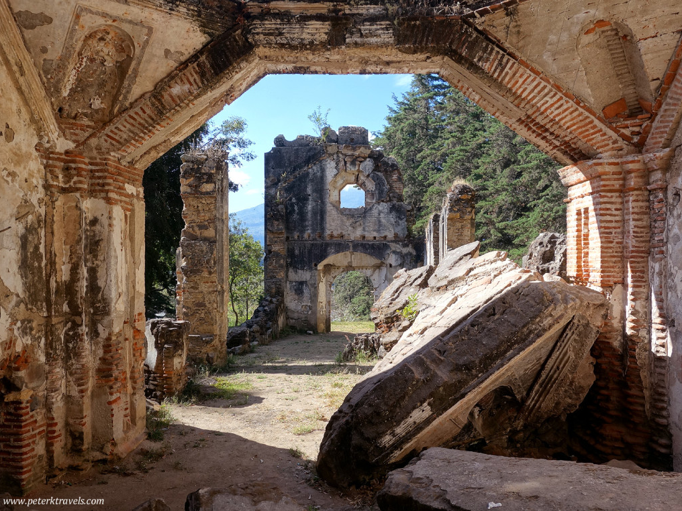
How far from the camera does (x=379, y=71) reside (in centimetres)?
568

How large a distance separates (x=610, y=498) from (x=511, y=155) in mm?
22536

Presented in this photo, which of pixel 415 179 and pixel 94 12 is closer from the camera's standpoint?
pixel 94 12

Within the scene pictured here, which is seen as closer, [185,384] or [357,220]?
[185,384]

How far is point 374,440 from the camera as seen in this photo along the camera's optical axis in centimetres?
412

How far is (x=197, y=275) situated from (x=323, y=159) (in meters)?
8.91

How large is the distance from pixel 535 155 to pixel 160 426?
1960 centimetres

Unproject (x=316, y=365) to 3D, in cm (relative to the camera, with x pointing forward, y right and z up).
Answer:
(1048, -55, -245)

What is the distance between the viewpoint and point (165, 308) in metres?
17.2

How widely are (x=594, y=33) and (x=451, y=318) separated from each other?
3.46 meters

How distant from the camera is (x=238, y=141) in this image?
1900 cm

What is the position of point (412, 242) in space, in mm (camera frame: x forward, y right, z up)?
(17438, 2659, 486)

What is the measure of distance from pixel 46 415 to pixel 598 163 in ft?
21.0

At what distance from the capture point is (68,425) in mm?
4758

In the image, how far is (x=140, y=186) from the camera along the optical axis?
18.8 feet

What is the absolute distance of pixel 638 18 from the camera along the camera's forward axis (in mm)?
4844

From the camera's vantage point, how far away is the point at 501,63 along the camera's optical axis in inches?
200

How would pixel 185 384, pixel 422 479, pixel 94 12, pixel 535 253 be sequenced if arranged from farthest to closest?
1. pixel 535 253
2. pixel 185 384
3. pixel 94 12
4. pixel 422 479

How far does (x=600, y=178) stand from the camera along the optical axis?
536 cm

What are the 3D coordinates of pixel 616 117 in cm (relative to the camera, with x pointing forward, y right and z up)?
(529, 311, 156)

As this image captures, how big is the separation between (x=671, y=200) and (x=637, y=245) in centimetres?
58

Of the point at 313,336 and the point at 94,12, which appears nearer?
the point at 94,12

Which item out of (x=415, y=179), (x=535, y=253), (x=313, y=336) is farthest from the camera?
(x=415, y=179)
